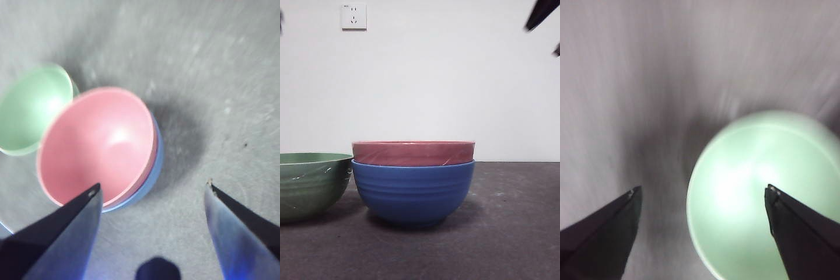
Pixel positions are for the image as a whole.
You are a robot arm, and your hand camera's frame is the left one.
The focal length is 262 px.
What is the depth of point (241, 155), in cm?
32.9
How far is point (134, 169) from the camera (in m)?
0.362
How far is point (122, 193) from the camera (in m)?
0.270
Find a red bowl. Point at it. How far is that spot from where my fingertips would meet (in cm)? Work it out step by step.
Where the fingertips would meet: pixel (153, 189), depth: about 13.4 cm
Red bowl: pixel (97, 143), depth: about 38.5 cm
Ahead = object depth - fingertip depth = 38.5 - 13.4 = 25.1 cm
Right of the fingertips: about -8.3 cm
Down from the fingertips: about -1.9 cm
Distance = sqrt(ahead^2 + right^2 + down^2) = sqrt(25.1^2 + (-8.3)^2 + (-1.9)^2) = 26.5 cm
